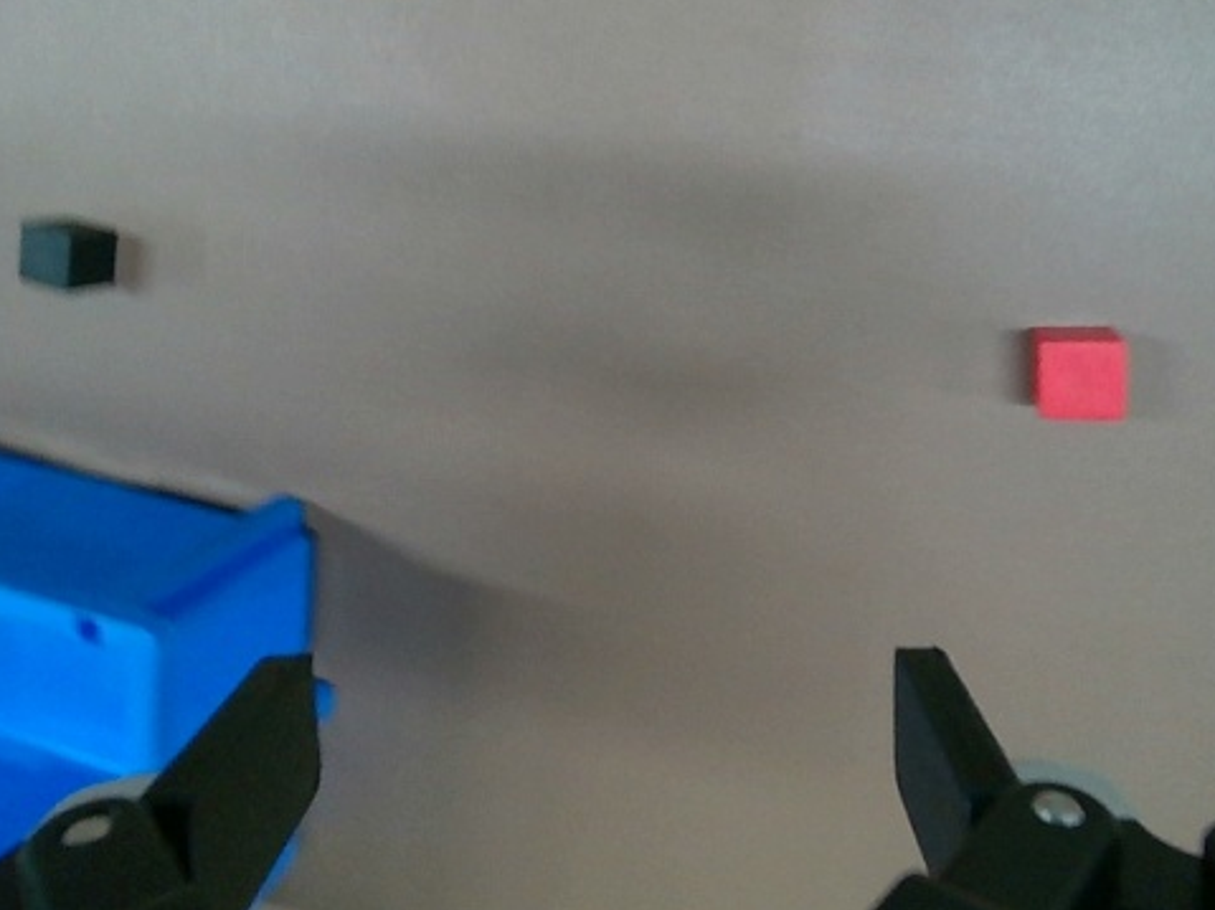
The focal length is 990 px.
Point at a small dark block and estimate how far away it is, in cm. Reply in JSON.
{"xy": [69, 254], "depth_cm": 55.1}
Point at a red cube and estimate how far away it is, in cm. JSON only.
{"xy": [1079, 363], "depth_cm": 42.2}
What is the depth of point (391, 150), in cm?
52.5
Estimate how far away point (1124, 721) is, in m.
0.476
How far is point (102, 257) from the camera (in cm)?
57.4
